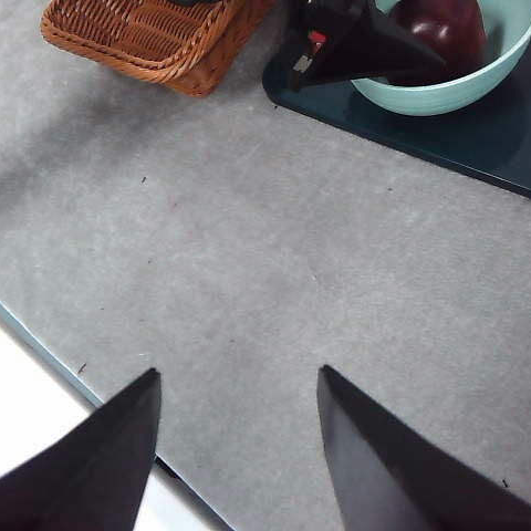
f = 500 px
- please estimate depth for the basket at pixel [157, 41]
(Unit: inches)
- 18.1 in.
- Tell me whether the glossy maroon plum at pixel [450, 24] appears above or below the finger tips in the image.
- Above.
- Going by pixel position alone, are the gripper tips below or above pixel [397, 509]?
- Above.
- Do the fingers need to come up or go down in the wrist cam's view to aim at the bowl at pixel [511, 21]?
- Up.
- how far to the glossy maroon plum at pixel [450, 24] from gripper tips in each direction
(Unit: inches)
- Right 4.8 in; up 3.8 in; forward 8.3 in.
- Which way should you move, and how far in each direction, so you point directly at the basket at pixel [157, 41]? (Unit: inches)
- Left 2.9 in; up 3.8 in.
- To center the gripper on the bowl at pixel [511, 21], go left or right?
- Right.
